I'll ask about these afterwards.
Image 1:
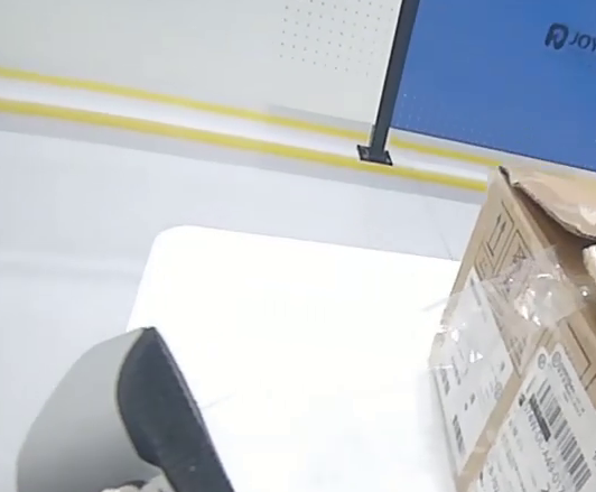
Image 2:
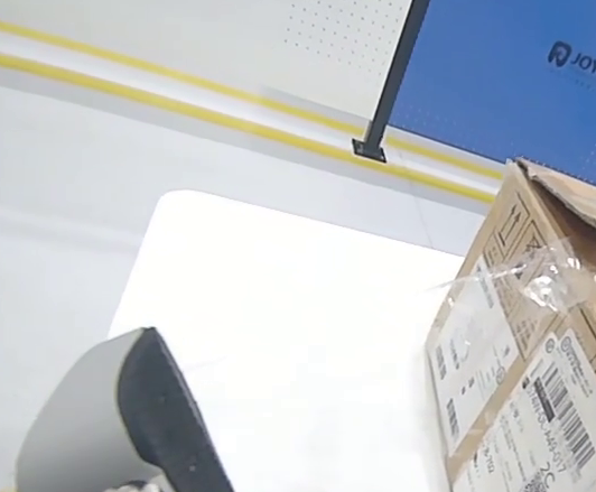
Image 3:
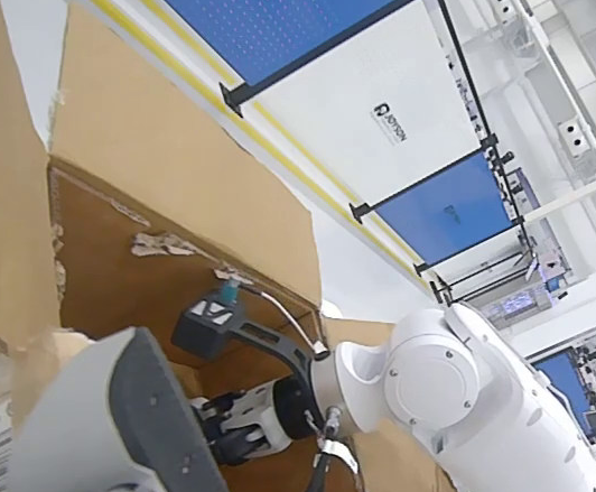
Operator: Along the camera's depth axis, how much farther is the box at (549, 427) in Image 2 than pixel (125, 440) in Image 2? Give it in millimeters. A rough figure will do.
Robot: 135 mm
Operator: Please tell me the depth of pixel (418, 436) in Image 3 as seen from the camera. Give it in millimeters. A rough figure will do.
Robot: 399 mm
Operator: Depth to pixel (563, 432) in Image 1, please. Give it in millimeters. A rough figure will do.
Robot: 202 mm
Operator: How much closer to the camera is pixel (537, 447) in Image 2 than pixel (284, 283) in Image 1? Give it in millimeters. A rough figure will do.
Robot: 244 mm
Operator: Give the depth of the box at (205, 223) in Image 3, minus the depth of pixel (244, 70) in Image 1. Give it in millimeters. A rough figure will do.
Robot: -1751 mm
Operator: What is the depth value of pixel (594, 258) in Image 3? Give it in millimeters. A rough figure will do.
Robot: 6780 mm
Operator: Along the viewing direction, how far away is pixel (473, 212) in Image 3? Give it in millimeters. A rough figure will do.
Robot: 4236 mm
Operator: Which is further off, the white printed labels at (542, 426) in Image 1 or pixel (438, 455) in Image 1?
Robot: Pixel (438, 455) in Image 1
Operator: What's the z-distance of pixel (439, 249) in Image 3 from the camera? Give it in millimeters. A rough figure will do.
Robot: 4617 mm
